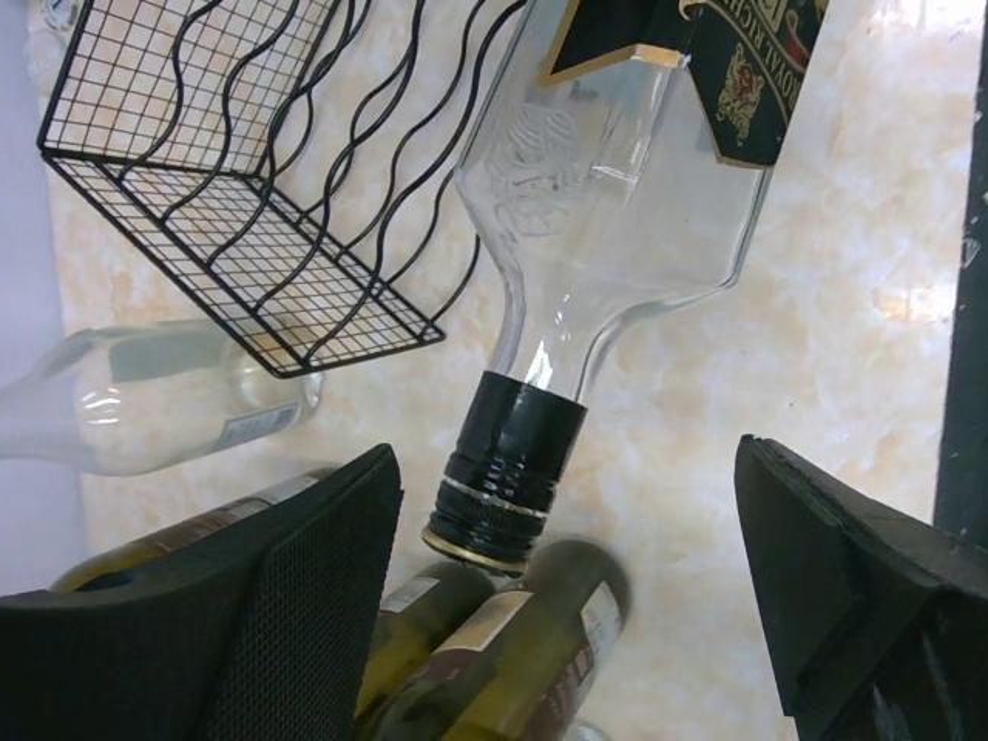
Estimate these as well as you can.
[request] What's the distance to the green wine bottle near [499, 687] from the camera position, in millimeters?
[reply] About 298mm.
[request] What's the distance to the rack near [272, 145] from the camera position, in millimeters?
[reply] About 481mm.
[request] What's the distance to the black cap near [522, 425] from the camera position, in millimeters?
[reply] About 162mm.
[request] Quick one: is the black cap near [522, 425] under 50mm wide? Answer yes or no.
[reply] Yes.
